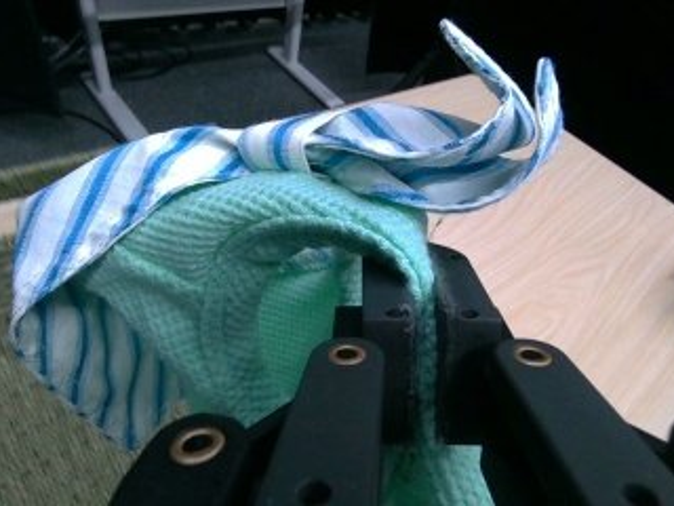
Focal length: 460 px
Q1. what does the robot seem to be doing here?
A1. it looks like it's picking up or handling a piece of fabric.

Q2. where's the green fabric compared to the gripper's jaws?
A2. part of it is pinched between the two black jaws.

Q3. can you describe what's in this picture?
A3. a black gripper is pinching a mint green textured cloth with a knotted blue and white striped fabric along it, near a light wood tabletop.

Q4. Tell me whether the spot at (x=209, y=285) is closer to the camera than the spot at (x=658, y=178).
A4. Yes

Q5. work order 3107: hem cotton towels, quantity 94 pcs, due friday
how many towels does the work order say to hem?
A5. it says to hem 94 pcs.

